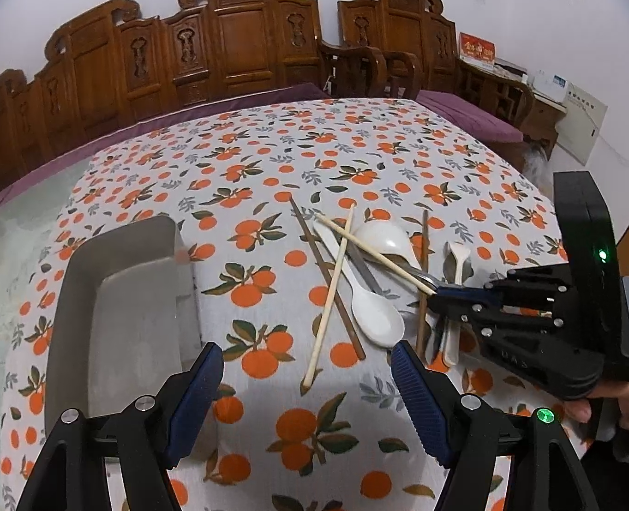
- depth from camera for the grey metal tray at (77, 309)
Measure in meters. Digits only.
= 0.192
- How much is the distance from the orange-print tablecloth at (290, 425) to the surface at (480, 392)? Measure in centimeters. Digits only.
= 15.0
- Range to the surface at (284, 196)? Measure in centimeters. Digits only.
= 33.9
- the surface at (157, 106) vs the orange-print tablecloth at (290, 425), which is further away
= surface at (157, 106)
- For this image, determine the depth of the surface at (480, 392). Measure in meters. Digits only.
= 0.177
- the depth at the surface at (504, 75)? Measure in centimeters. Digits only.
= 115.2
